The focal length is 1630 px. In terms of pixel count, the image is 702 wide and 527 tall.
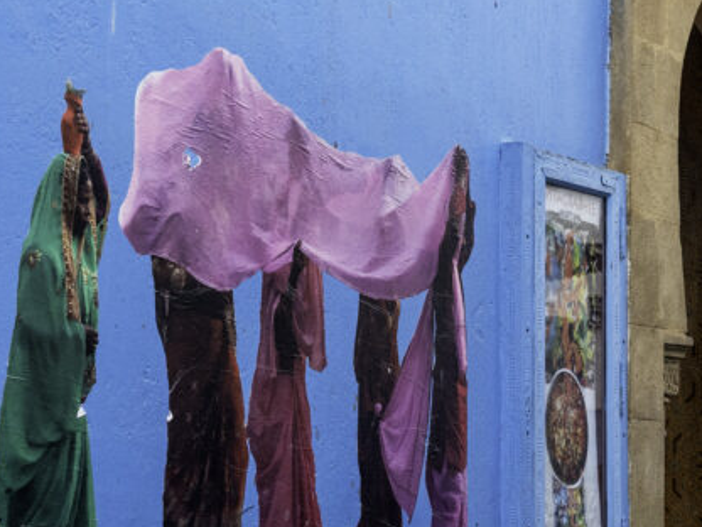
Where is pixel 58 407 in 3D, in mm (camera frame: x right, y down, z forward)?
(-801, 396, 4406)

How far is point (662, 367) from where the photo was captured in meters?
7.83

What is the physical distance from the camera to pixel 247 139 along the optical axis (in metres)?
5.19

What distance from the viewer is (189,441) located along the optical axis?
4.93m

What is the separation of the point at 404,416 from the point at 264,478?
0.88 m

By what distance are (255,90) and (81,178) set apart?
91 centimetres

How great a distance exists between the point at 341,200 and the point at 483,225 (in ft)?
3.38

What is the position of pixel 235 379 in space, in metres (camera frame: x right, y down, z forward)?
(-0.36, 0.37, 5.13)

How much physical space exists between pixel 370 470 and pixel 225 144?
4.56 ft

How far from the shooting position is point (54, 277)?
440 centimetres

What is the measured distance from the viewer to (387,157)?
5949mm

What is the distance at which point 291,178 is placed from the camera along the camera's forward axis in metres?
5.43

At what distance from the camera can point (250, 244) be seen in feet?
17.1

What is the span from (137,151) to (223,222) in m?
0.46

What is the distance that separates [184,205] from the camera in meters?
4.93

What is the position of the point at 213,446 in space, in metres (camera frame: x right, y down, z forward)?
(-0.43, 0.57, 5.02)

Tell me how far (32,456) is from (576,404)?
10.7 ft

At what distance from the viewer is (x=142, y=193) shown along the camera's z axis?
4761 millimetres
